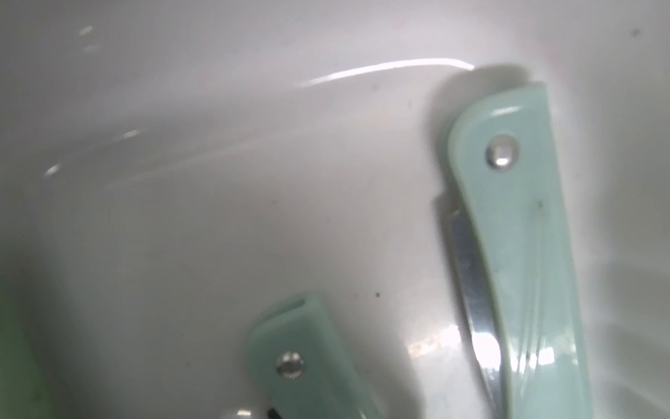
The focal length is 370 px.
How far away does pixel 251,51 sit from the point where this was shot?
7.8 cm

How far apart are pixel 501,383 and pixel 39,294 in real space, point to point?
11.4 cm

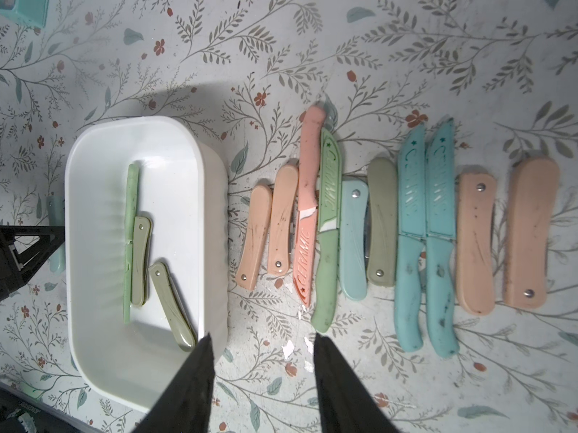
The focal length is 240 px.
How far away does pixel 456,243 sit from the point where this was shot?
20.0 cm

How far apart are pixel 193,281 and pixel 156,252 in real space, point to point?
5.9 cm

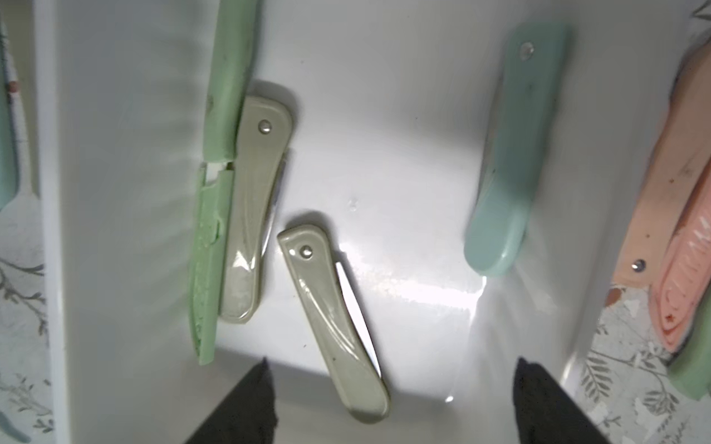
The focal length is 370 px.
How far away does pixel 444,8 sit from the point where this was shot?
13.8 cm

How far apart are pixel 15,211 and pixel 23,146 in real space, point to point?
3.3 cm

